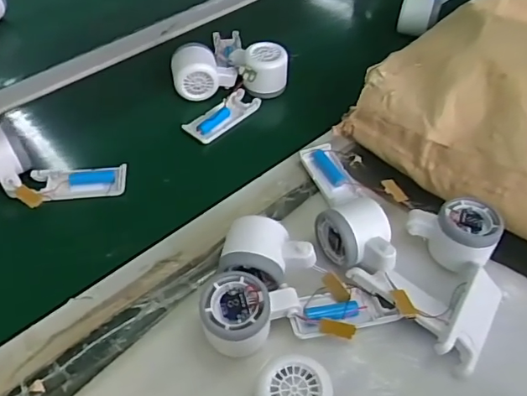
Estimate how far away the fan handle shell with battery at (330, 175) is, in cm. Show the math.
Edges: (311, 147), (346, 201)
Physical size ≈ 7.3 cm
Apparent size = √((346 − 311)² + (201 − 147)²) = 64 px
Focal length ≈ 510 px
Distance from the camera = focal length × physical size ÷ apparent size = 510 × 7.3 ÷ 64 = 58.2 cm
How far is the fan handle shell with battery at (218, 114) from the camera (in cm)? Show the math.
Edges: (196, 139), (259, 98)
Physical size ≈ 9.6 cm
Apparent size = √((259 − 196)² + (139 − 98)²) = 75 px
Distance from the camera = focal length × physical size ÷ apparent size = 510 × 9.6 ÷ 75 = 65.3 cm
